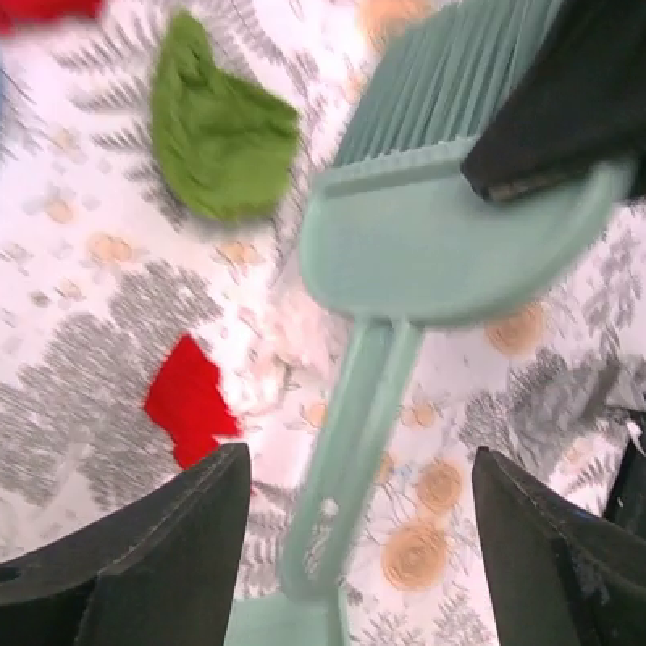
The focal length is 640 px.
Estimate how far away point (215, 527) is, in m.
0.12
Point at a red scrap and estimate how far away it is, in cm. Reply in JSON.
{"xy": [183, 402], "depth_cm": 30.9}
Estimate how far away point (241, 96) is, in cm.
29.4
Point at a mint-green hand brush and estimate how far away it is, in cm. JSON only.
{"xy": [406, 254], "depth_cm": 17.6}
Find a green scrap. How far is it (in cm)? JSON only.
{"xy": [226, 136], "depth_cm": 29.8}
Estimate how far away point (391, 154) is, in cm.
19.2
